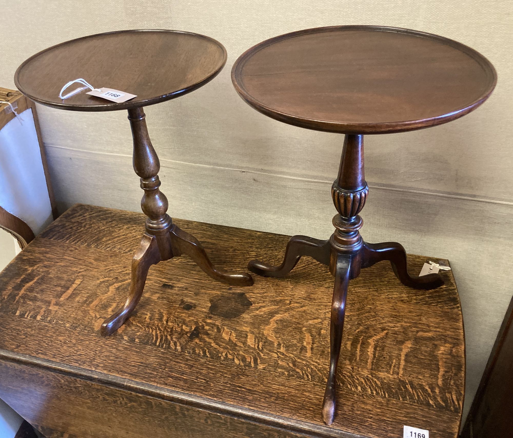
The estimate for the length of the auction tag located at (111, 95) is 6.2 cm.
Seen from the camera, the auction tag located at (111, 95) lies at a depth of 81.9 cm.
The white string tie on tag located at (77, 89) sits 83.7 cm from the camera.
